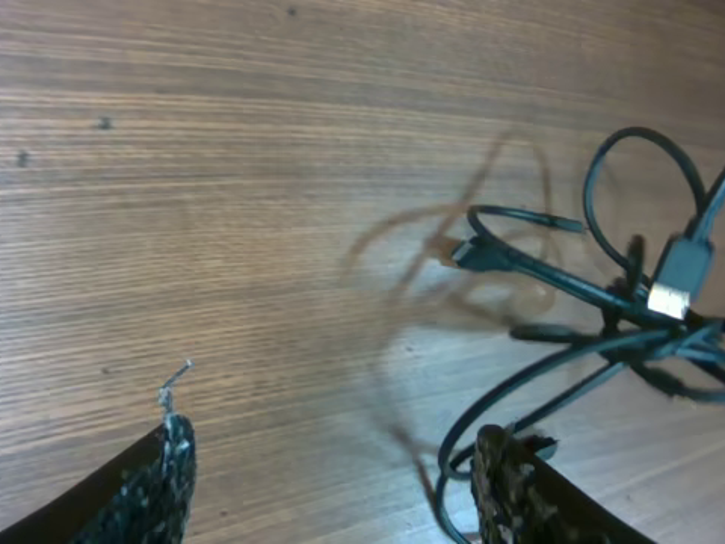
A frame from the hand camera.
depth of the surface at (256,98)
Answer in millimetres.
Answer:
About 247 millimetres
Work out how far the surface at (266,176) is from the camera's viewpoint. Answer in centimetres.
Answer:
About 24.9 centimetres
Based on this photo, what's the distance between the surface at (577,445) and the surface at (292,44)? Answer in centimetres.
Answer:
About 32.3 centimetres
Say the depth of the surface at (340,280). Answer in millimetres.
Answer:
About 268 millimetres
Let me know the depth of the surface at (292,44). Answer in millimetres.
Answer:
About 256 millimetres
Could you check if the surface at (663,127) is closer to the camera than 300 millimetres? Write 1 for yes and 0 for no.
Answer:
0
